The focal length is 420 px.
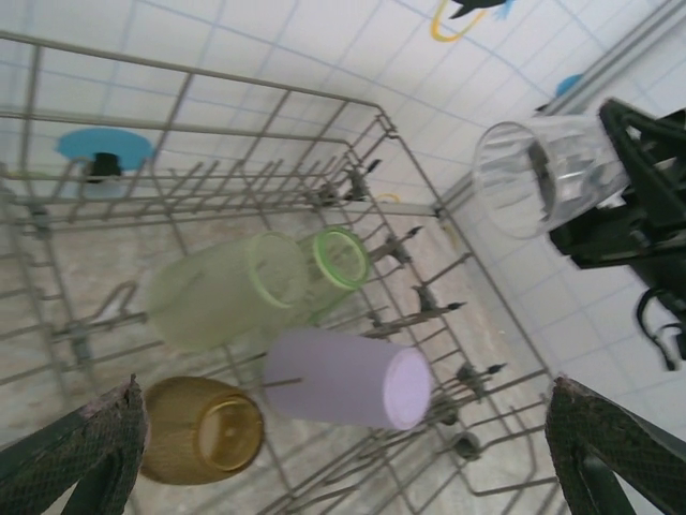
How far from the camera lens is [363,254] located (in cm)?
40.6

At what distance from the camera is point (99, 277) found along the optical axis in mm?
380

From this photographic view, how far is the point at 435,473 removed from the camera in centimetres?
48.2

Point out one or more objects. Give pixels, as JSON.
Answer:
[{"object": "clear cup", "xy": [534, 175]}]

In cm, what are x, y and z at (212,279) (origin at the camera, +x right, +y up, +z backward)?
(-9.0, -1.4, -29.2)

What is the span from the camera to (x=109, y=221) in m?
0.416

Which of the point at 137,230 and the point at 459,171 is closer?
the point at 137,230

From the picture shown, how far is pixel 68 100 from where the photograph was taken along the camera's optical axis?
363 mm

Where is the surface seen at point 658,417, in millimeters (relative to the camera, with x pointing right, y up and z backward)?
(483, -241, -633)

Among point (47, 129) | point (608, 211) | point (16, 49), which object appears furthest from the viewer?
point (47, 129)

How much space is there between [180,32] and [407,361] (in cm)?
32.8

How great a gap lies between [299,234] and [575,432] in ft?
1.622

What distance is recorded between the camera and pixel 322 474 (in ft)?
1.319

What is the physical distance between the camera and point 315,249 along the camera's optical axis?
14.62 inches

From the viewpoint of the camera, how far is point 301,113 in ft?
1.623

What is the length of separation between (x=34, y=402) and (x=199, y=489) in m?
0.140

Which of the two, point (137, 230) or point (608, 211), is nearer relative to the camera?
point (608, 211)

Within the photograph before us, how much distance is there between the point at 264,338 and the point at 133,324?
0.128 m
